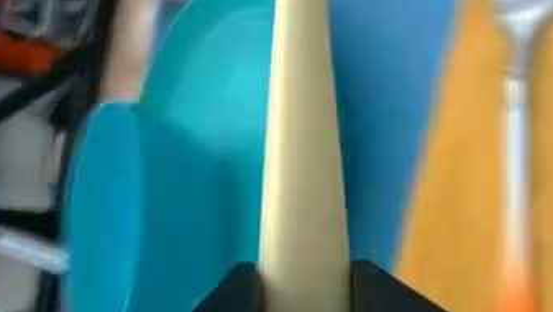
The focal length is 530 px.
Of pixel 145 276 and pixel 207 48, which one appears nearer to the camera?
pixel 145 276

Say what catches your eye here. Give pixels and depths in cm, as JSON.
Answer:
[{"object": "knife", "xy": [306, 206], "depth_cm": 10.1}]

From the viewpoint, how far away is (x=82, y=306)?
12.90 inches

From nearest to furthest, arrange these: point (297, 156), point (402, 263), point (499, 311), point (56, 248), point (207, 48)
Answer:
point (297, 156)
point (499, 311)
point (402, 263)
point (207, 48)
point (56, 248)

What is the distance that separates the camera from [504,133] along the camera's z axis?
0.196 meters

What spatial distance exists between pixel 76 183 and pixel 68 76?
30.0 centimetres

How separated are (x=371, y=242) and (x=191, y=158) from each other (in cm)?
11.3

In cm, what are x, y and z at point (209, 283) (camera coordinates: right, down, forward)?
(-3.7, 6.9, 28.5)

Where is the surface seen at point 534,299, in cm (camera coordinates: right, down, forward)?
(8.4, 4.7, 17.6)

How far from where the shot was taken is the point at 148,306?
25.7 cm

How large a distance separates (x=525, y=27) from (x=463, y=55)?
26mm

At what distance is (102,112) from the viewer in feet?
1.073

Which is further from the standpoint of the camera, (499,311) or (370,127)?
(370,127)

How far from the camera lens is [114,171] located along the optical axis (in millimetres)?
363

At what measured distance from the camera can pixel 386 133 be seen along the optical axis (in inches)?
9.68

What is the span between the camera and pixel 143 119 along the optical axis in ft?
0.959

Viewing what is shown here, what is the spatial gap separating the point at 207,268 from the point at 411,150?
124mm

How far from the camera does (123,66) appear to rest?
57.6cm
